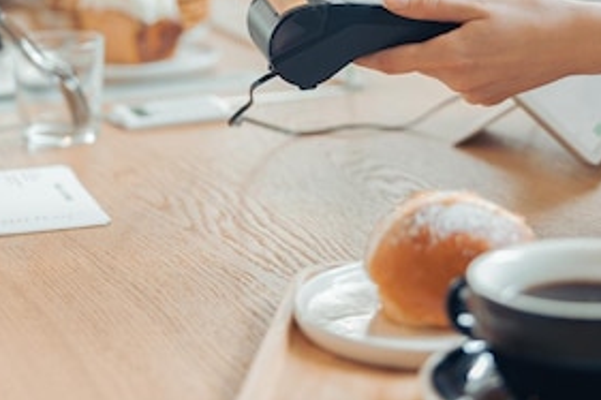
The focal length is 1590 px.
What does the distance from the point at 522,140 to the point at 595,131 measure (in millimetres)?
98

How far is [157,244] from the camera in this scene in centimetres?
126

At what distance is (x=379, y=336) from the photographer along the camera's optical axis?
3.28 feet

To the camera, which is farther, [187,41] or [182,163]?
[187,41]

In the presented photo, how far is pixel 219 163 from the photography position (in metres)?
1.49

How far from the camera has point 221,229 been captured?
1297 mm

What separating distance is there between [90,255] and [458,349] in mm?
425

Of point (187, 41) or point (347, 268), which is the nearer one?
point (347, 268)

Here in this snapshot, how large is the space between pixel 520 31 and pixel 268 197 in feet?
1.03

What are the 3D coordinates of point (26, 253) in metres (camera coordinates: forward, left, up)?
(1.24, 0.21, -0.04)

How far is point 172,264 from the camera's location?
1.22 meters

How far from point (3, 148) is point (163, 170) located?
0.58ft

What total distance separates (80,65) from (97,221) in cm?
30

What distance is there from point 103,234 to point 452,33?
13.1 inches

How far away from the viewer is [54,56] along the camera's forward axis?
155cm

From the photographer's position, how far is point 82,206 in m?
1.34

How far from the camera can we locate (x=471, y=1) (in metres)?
1.16

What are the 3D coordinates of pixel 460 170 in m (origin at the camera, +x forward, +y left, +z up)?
(1.46, -0.15, 0.03)

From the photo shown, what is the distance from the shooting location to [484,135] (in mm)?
1562

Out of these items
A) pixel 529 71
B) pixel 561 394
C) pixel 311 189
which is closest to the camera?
pixel 561 394

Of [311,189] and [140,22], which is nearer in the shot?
[311,189]

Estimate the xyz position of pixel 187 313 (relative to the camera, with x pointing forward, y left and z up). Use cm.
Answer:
(111, 8, -8)

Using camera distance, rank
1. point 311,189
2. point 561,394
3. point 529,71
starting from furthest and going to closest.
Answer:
1. point 311,189
2. point 529,71
3. point 561,394
